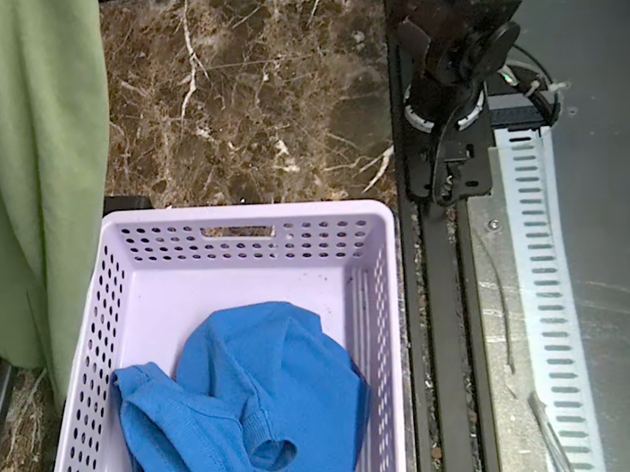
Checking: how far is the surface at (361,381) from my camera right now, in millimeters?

Looks like 492 mm.

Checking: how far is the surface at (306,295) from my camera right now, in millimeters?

Looks like 559 mm.

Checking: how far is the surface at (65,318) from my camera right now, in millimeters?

Looks like 403 mm.

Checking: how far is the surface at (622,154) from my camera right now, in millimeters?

Looks like 628 mm.

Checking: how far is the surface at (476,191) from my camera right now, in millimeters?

Looks like 607 mm.

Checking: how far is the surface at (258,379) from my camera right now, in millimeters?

Looks like 469 mm.

